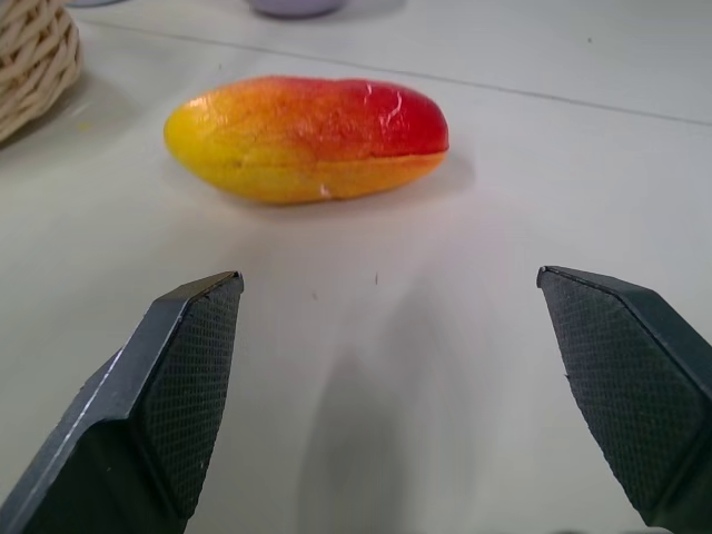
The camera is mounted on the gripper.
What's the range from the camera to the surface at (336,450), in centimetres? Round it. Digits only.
12

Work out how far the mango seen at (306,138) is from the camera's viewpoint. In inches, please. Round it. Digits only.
7

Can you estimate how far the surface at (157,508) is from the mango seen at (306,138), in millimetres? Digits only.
133

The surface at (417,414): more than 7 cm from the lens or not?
yes

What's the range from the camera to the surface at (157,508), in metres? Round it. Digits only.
0.06

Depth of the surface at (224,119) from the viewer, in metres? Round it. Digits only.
0.16

